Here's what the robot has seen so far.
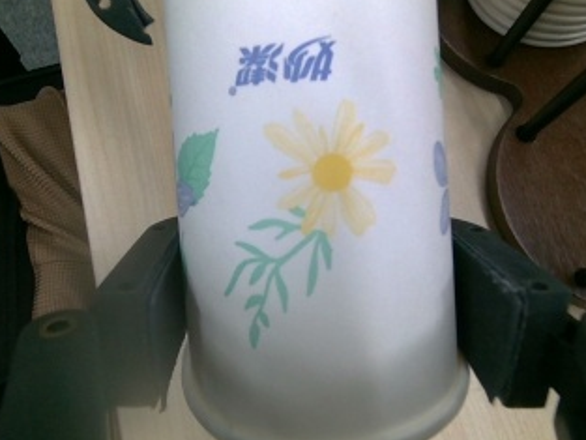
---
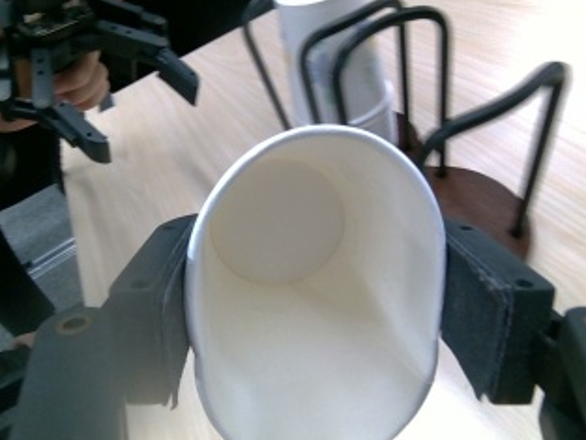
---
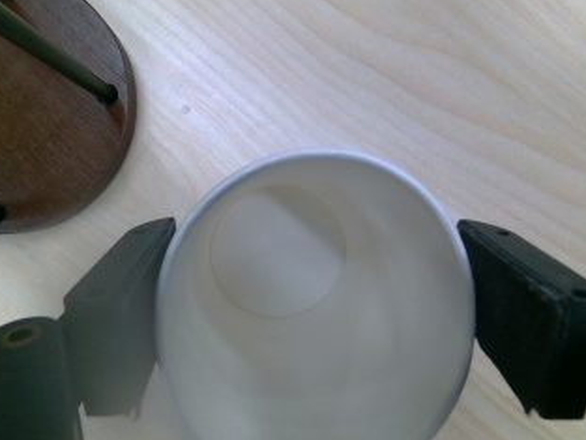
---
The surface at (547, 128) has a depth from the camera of 0.175 m.
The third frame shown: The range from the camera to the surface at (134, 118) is 0.165 m.
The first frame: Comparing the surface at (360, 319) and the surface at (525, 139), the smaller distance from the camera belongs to the surface at (360, 319).
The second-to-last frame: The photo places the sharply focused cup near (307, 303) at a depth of 0.134 m.
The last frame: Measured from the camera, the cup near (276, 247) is 0.164 m away.
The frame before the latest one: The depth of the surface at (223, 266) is 0.142 m.
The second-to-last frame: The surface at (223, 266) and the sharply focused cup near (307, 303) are 0.032 m apart.
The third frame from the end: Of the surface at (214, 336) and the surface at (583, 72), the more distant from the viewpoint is the surface at (583, 72).
